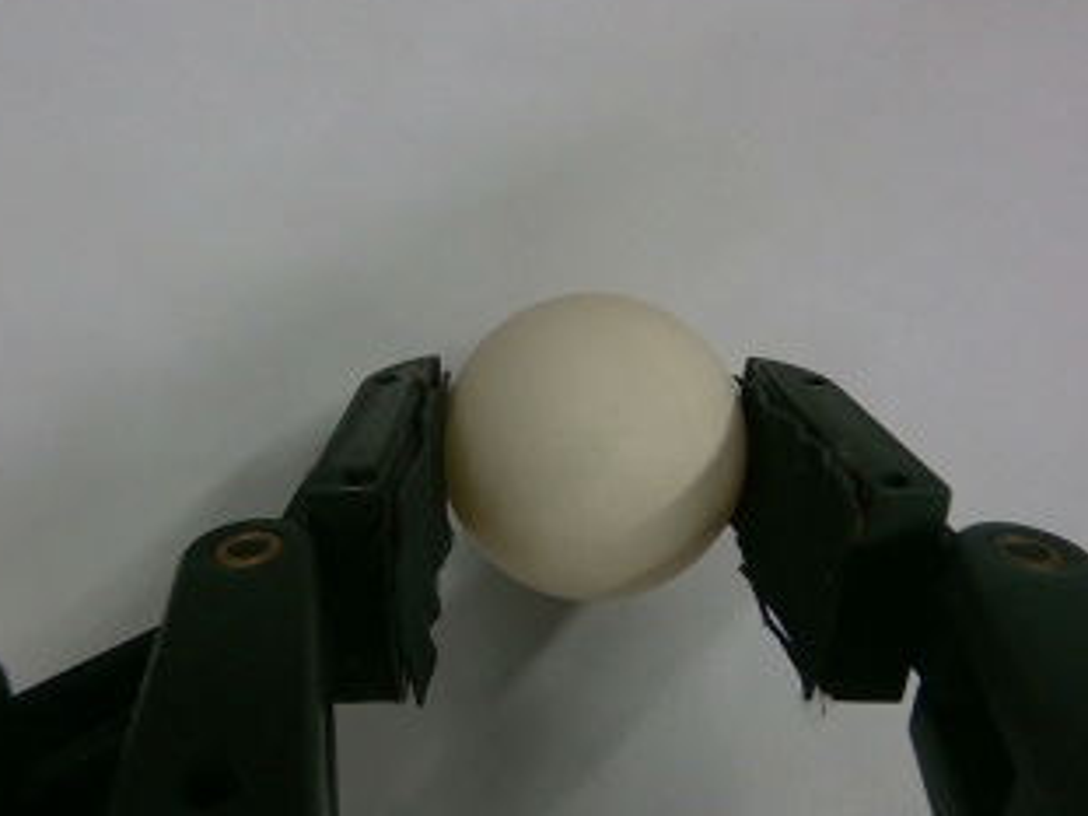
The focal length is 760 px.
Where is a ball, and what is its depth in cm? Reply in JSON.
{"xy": [596, 439], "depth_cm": 7.9}
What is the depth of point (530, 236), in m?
0.154
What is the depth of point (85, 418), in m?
0.133
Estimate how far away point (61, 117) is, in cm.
15.6
